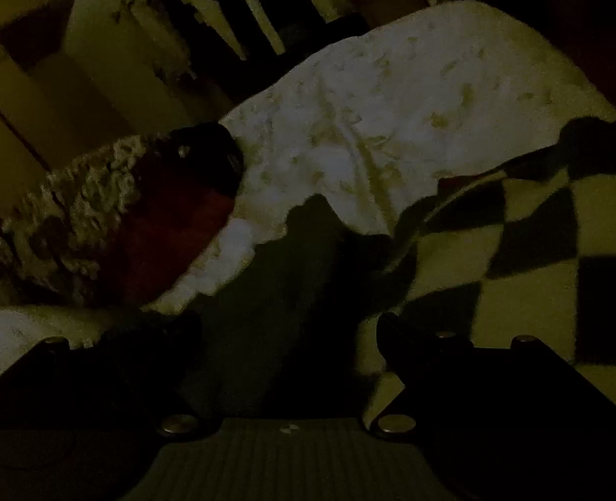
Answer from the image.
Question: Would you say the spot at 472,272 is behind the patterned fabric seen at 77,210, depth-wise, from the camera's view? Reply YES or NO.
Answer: NO

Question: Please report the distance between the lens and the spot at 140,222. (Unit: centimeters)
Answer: 64.5 centimeters or so.

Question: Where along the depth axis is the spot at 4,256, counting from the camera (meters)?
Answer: Roughly 0.507 meters from the viewpoint.

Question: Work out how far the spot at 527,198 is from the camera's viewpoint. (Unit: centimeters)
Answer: Roughly 16.0 centimeters.

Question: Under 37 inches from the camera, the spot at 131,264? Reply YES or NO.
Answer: YES

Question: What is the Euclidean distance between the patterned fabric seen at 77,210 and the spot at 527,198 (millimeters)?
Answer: Estimated: 706 millimeters.

